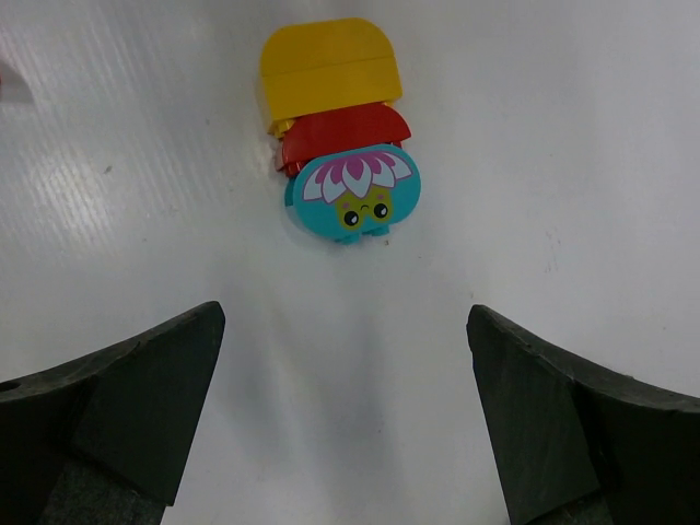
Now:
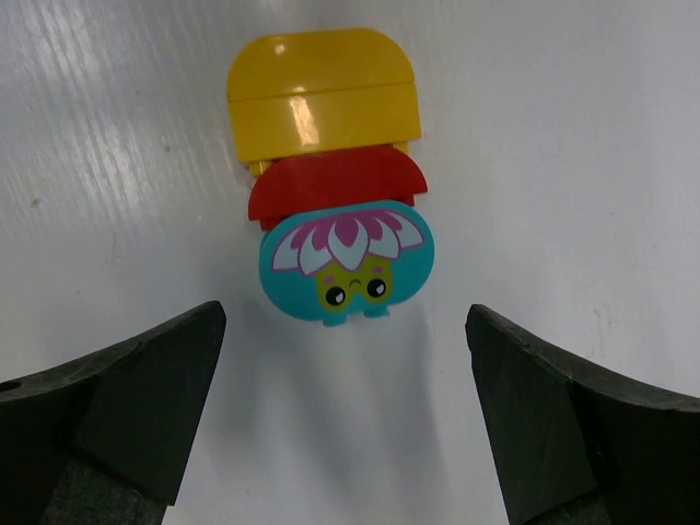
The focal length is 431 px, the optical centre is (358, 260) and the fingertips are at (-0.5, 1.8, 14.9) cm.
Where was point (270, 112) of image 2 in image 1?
[294, 81]
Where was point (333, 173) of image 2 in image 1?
[342, 125]
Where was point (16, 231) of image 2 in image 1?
[94, 193]
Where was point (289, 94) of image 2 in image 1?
[307, 68]
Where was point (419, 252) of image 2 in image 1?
[409, 181]
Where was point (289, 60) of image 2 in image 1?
[305, 43]
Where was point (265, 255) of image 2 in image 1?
[297, 189]
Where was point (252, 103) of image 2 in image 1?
[280, 76]
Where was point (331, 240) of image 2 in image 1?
[345, 175]
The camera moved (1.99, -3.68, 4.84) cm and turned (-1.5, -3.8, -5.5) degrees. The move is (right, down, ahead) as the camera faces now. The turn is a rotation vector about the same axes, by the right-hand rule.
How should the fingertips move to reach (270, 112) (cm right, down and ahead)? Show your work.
In image 1: (294, 81)
Lens distortion: small
With the camera's turn undone = (294, 81) rotated by (1.5, 3.8, 5.5) degrees = (340, 65)
Disparity in x = 340 - 270 = 70 px
Pixels from centre = 340 - 358 = -18 px
Depth = (focal length * move right - pixels from centre * move ahead) / disparity = (431 * 1.99 - (-18) * 4.84) / 70 = (857.69 - (-87.12)) / 70 = 944.81 / 70 = 13.5 cm
Right of the camera = (x - centre x) * depth / focal length = (270 - 358) * 13.5 / 431 = -2.8 cm
Down from the camera = (y - centre y) * depth / focal length = (112 - 260) * 13.5 / 431 = -4.6 cm
From the fingertips = (right, down, depth) - fingertips = (-2.8, -4.6, 13.5) - (-0.5, 1.8, 14.9) = (-2.3, -6.4, -1.4) cm
Would closing now pinch that exact spot? no
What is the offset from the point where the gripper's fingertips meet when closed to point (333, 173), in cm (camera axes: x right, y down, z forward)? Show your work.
In image 1: (342, 125)
Lens distortion: small
With the camera's turn undone = (342, 125) rotated by (1.5, 3.8, 5.5) degrees = (384, 113)
Disparity in y = 113 - 173 = -60 px
Pixels from centre = 113 - 260 = -147 px
Depth = (focal length * move down - pixels from centre * move ahead) / disparity = (431 * (-3.68) - (-147) * 4.84) / (-60) = (-1586.08 - (-711.48)) / (-60) = -874.6 / (-60) = 14.6 cm
Right of the camera = (x - centre x) * depth / focal length = (333 - 358) * 14.6 / 431 = -0.8 cm
Down from the camera = (y - centre y) * depth / focal length = (173 - 260) * 14.6 / 431 = -2.9 cm
From the fingertips = (right, down, depth) - fingertips = (-0.8, -2.9, 14.6) - (-0.5, 1.8, 14.9) = (-0.3, -4.7, -0.3) cm
Would closing now pinch that exact spot? no
